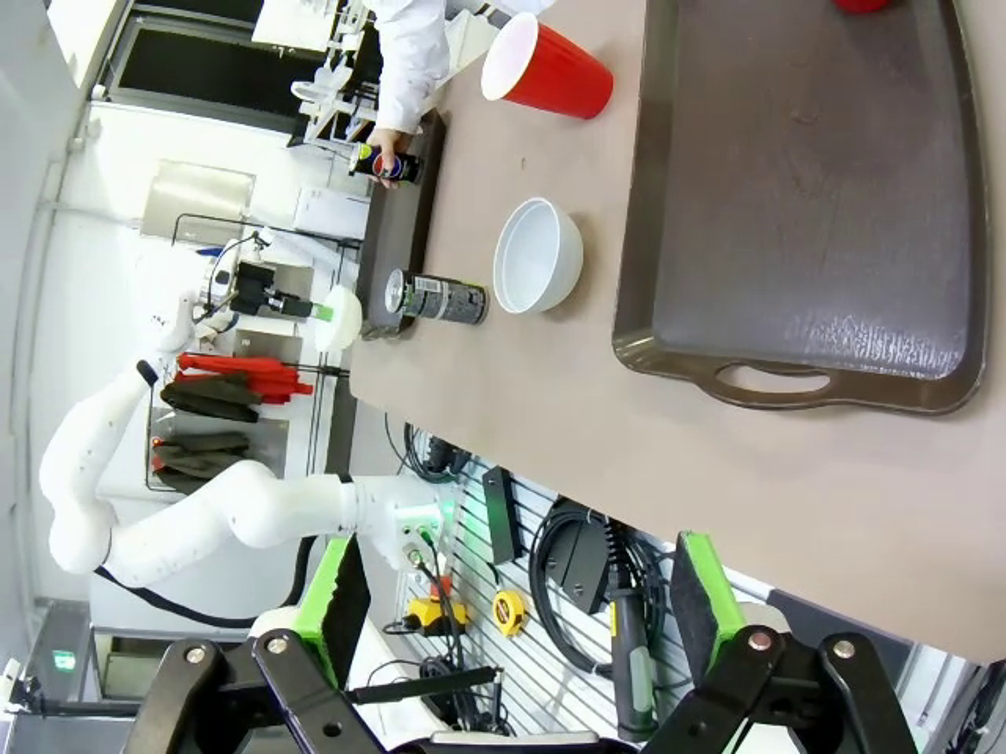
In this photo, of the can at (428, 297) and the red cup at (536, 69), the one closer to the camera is the red cup.
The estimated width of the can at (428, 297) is 46 millimetres.
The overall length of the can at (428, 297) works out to 122 millimetres.
